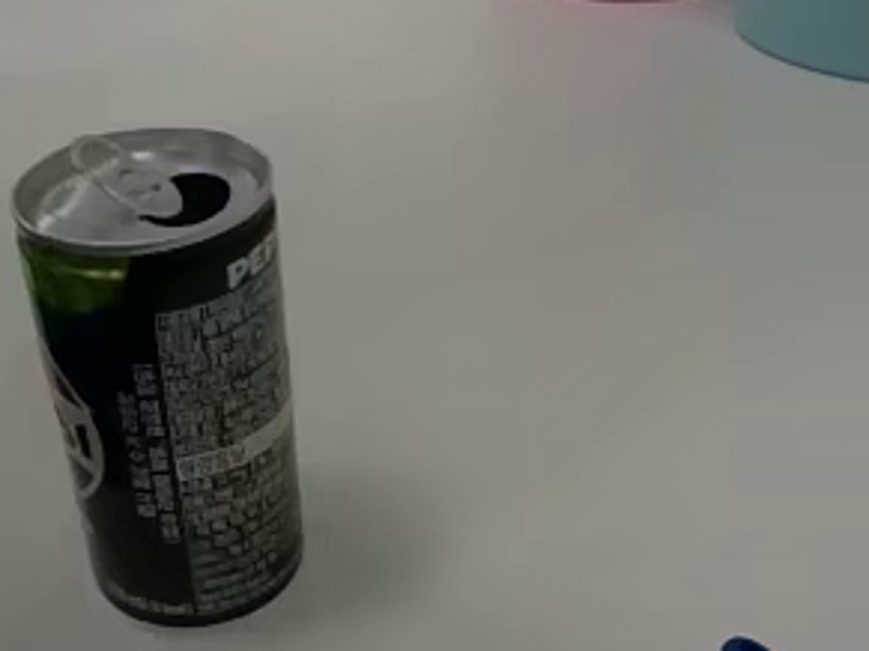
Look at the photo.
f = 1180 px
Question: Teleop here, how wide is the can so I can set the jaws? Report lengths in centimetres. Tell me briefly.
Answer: From the image, the width of the can is estimated at 5.0 cm.

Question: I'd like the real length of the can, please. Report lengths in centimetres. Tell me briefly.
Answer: In the real world, the longest dimension of the can is about 11.2 cm.

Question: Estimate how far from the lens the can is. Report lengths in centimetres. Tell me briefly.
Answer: Measured from the camera, the can is 23.1 cm away.

